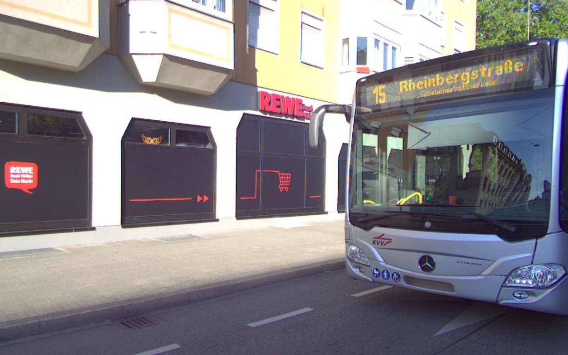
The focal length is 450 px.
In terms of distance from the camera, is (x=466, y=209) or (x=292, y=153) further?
(x=292, y=153)

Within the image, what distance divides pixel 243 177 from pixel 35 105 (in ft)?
19.8

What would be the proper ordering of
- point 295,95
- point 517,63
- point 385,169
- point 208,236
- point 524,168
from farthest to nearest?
point 295,95
point 208,236
point 385,169
point 524,168
point 517,63

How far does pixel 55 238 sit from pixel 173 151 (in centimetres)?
354

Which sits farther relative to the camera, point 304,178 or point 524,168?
point 304,178

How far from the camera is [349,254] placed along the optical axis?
6147 mm

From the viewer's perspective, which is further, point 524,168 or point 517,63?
point 524,168

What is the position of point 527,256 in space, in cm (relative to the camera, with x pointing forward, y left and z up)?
(470, -232, -74)

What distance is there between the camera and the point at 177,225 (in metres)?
11.0

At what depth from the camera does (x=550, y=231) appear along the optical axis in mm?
4629

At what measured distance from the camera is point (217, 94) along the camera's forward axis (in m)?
12.0

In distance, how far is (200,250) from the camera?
8762mm

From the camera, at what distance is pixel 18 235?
807 cm

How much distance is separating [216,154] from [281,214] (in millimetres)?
3193

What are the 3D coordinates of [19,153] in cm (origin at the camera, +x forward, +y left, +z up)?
(815, 514, 47)

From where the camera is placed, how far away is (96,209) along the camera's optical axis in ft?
30.7

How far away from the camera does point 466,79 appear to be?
17.6ft

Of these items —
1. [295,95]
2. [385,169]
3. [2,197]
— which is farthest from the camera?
[295,95]

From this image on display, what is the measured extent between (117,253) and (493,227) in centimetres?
617

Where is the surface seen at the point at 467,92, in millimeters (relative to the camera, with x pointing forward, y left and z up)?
(5226, -1958, 878)

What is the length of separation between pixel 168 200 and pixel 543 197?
8119 mm

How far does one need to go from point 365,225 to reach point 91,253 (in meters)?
5.06

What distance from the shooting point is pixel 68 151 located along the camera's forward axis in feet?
29.1
